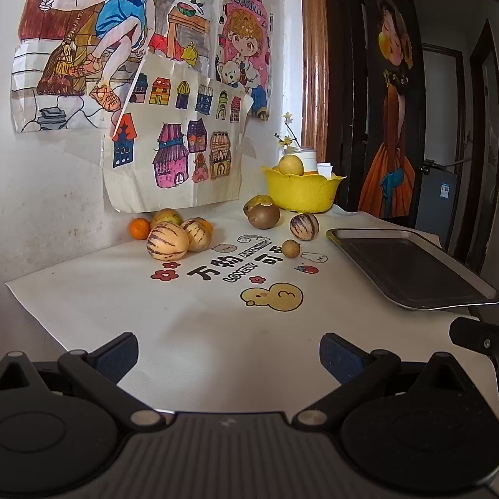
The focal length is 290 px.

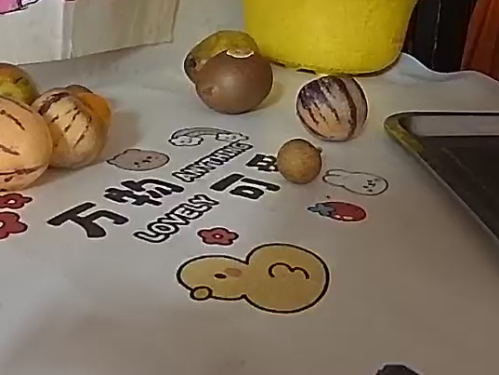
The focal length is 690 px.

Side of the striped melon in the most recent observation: left.
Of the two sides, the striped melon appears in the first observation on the left.
